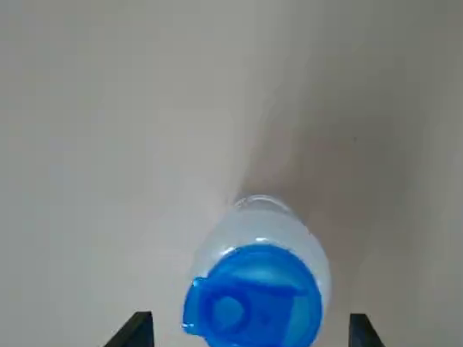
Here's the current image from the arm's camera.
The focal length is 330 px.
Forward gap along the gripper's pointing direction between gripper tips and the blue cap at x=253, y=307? 11 mm or so.
